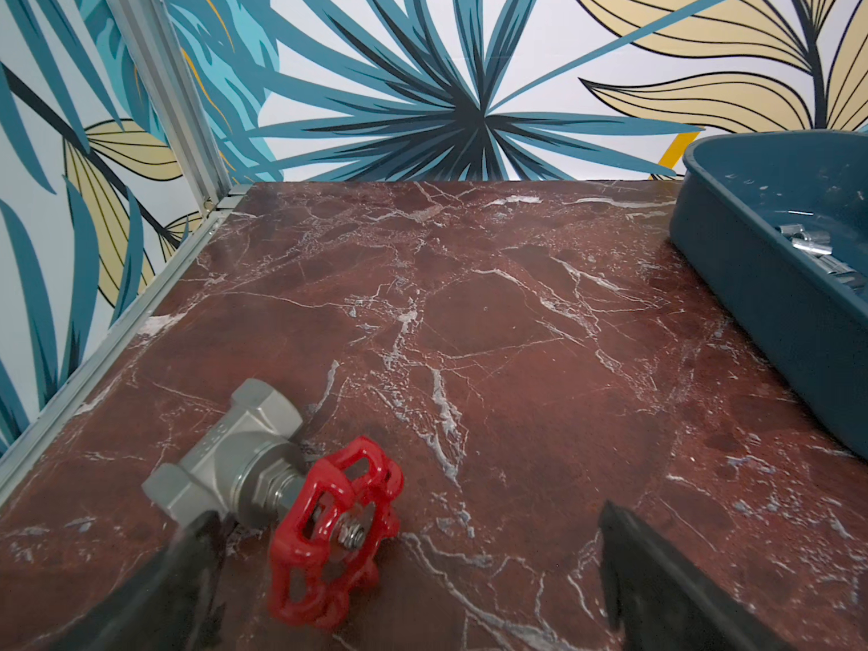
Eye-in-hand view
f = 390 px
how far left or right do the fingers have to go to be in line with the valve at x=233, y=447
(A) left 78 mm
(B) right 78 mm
(A) left 78 mm
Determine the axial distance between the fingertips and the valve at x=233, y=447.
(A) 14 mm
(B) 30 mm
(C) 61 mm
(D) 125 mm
(C) 61 mm
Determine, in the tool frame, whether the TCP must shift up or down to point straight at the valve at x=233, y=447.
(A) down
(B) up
(A) down
